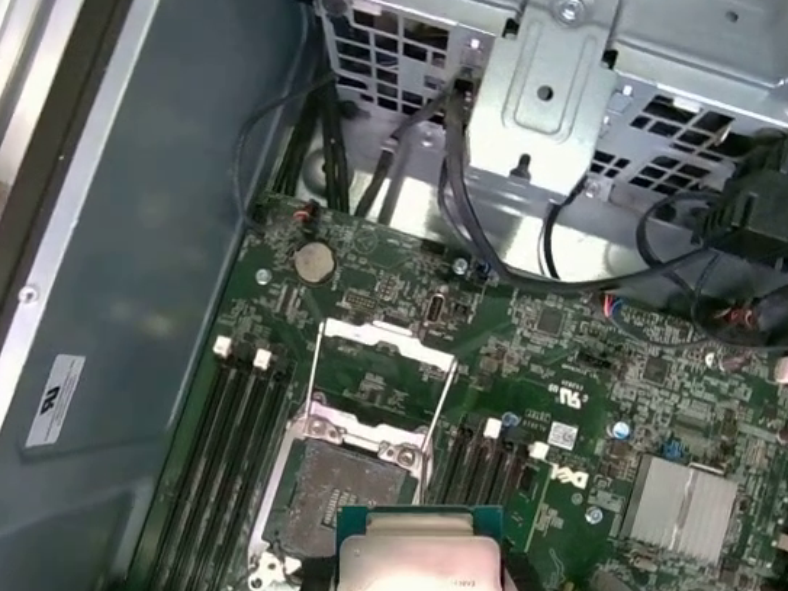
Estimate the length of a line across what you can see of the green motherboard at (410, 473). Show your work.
Real span: about 30.1 cm
Opposite edges: (185, 403), (763, 585)
Apparent span = sqrt((763 - 185)^2 + (585 - 403)^2) = 606 px
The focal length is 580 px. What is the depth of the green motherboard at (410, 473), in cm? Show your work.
Depth = focal length * real span / apparent span = 580 * 30.1 / 606 = 28.8 cm
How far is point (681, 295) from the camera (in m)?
0.306
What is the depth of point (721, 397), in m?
0.288
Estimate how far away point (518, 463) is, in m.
0.277
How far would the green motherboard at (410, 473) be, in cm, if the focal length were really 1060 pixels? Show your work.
Depth = focal length * real span / apparent span = 1060 * 30.1 / 606 = 52.7 cm
